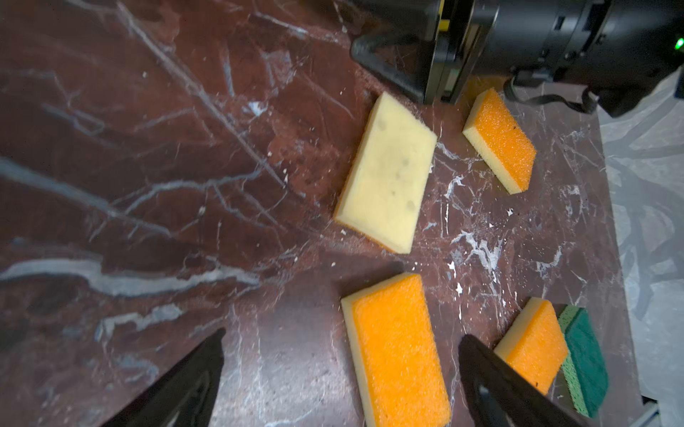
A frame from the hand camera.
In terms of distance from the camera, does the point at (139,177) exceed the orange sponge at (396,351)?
No.

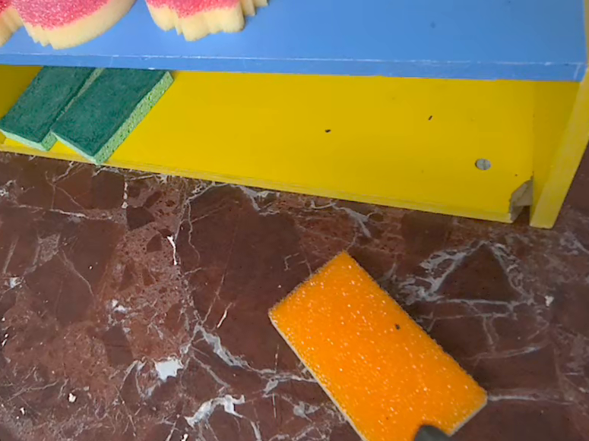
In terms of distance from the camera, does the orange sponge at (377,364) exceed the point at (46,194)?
No.

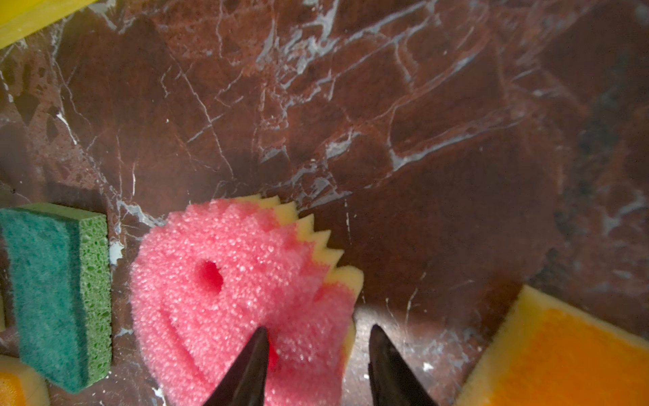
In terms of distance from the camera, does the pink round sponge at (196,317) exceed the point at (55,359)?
No.

